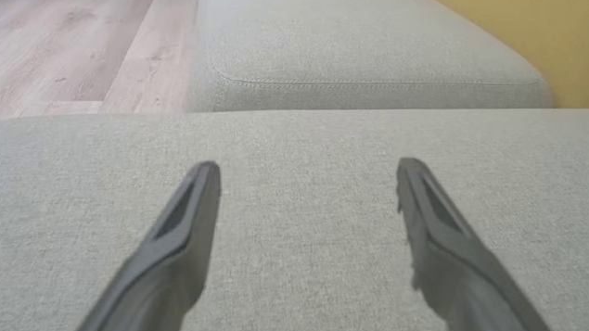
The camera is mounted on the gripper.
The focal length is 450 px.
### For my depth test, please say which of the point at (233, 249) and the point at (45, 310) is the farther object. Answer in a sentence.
The point at (233, 249) is the more distant one.

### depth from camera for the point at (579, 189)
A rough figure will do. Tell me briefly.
14 in, roughly.

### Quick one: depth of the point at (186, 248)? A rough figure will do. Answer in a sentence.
The camera is 3 in from the point at (186, 248).

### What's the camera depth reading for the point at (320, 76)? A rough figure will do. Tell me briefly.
Around 24 in.

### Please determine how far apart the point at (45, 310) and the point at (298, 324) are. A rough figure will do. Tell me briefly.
Straight line: 5 in.

